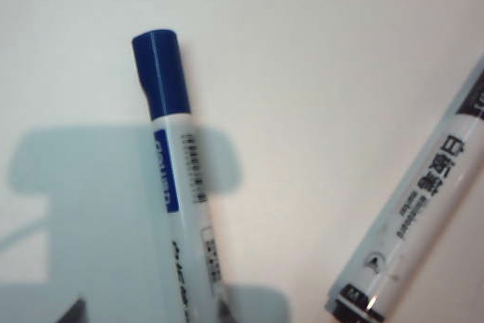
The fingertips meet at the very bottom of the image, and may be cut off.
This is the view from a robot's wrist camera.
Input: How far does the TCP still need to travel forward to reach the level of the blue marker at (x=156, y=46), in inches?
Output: 3.2 inches in the pointing direction.
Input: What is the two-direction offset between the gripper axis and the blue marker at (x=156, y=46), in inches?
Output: Move 0.2 inches to the left and 1.5 inches up.
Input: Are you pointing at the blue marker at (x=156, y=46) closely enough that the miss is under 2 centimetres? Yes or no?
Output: No.
